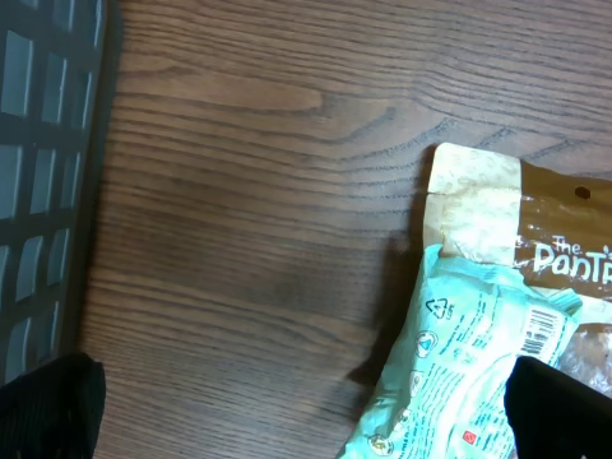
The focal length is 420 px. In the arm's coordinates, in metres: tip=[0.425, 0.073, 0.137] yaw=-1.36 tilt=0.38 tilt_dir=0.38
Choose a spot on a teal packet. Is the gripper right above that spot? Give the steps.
Teal packet: pixel (480, 323)
Where the gripper would land: (311, 268)
Offset right in the picture ≈ 0.075 m
Offset up in the picture ≈ -0.013 m
Picture right, in the arm's axes = (cos(yaw), sin(yaw)) = (cos(-1.36), sin(-1.36)) = (0.209, -0.978)
Picture up, in the arm's axes = (-sin(yaw), cos(yaw)) = (0.978, 0.209)
Move = offset right · picture right + offset up · picture up = 0.075 · (0.209, -0.978) + (-0.013) · (0.978, 0.209) = (0.003, -0.076) m
Goal = tip + move = (0.425, 0.073) + (0.003, -0.076) = (0.428, -0.003) m
Distance to move = √(0.003² + (-0.076)²) = 0.076 m
Lined up (within 0.02 m)? 0.076 ≥ 0.02, so no
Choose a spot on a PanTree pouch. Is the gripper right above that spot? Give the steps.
PanTree pouch: pixel (596, 236)
Where the gripper would land: (311, 268)
Offset right in the picture ≈ 0.136 m
Offset up in the picture ≈ 0.024 m
Picture right, in the arm's axes = (cos(yaw), sin(yaw)) = (cos(-1.36), sin(-1.36)) = (0.209, -0.978)
Picture up, in the arm's axes = (-sin(yaw), cos(yaw)) = (0.978, 0.209)
Move = offset right · picture right + offset up · picture up = 0.136 · (0.209, -0.978) + 0.024 · (0.978, 0.209) = (0.052, -0.128) m
Goal = tip + move = (0.425, 0.073) + (0.052, -0.128) = (0.477, -0.055) m
Distance to move = √(0.052² + (-0.128)²) = 0.138 m
Lined up (within 0.02 m)? 0.138 ≥ 0.02, so no
